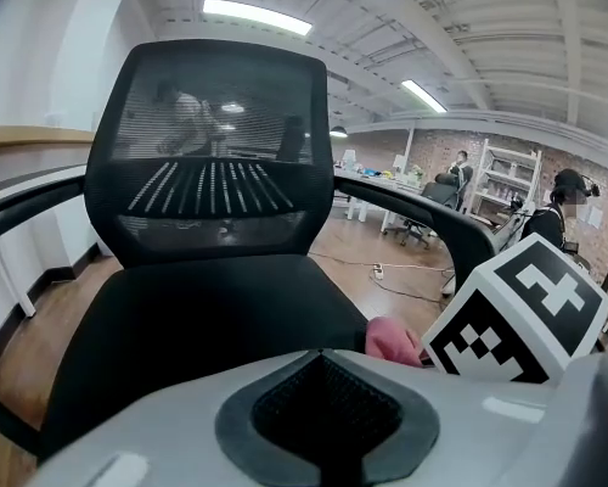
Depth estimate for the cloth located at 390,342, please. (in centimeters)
Approx. 20.0 cm
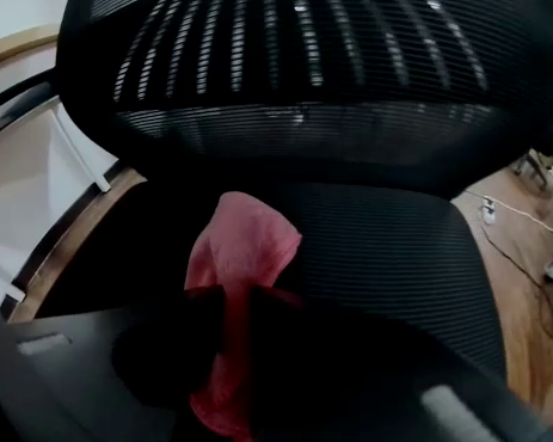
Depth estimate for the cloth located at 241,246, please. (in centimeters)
Approx. 11.5 cm
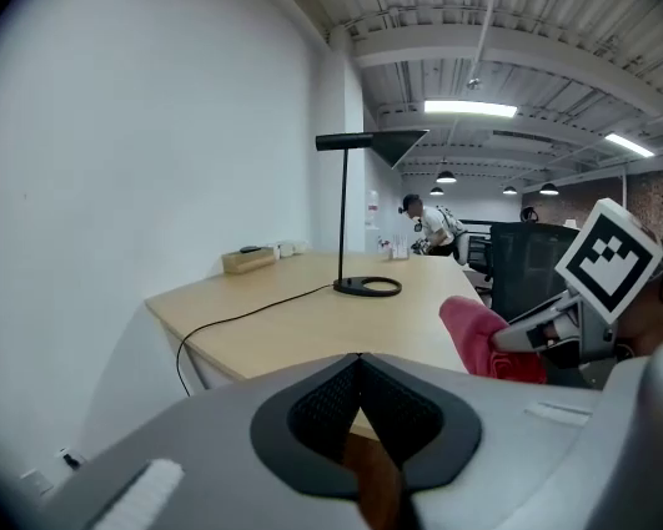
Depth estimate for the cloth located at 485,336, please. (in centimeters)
Approx. 17.6 cm
